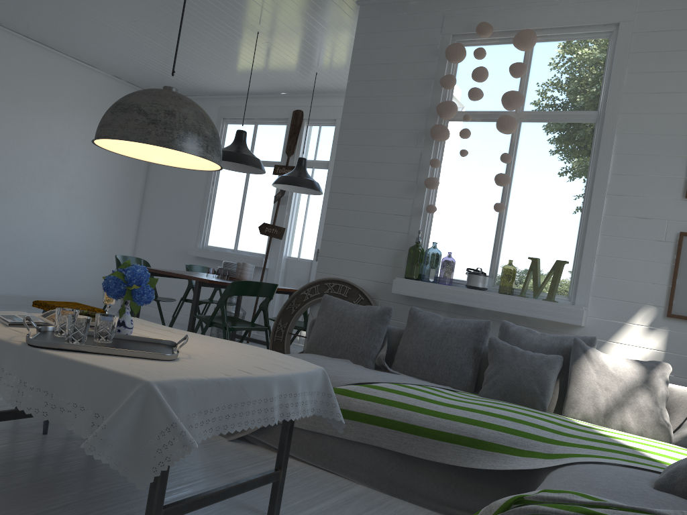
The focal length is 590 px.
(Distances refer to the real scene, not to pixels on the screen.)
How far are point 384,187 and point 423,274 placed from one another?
5126 mm

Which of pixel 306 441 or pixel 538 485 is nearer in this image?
pixel 538 485

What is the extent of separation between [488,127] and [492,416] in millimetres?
2502

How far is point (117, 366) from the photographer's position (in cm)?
216

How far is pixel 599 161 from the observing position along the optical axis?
4309 millimetres

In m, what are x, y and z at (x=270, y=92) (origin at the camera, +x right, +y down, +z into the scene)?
(-1.08, -2.61, 8.81)

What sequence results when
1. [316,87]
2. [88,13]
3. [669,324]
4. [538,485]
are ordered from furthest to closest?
[316,87] > [88,13] > [669,324] > [538,485]

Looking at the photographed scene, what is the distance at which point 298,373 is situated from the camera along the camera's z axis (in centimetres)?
269

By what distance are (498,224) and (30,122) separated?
688 cm

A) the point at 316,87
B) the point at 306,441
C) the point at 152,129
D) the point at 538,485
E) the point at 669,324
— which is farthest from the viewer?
the point at 316,87

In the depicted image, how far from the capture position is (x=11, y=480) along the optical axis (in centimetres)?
272

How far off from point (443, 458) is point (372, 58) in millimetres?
3645

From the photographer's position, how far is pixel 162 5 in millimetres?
6288

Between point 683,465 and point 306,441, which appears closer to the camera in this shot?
point 683,465

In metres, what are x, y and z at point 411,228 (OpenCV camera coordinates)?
(0.57, -0.34, 5.00)

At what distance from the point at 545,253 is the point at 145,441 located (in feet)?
11.1

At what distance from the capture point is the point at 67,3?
6.66 m

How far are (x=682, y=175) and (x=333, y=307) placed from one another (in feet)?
8.64

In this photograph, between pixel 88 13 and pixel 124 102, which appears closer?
pixel 124 102

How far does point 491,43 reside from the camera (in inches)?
192

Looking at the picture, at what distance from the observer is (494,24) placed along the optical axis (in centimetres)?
480

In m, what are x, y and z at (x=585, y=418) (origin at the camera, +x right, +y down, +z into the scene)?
(1.45, 0.90, 3.57)

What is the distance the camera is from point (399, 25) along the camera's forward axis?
5250 millimetres
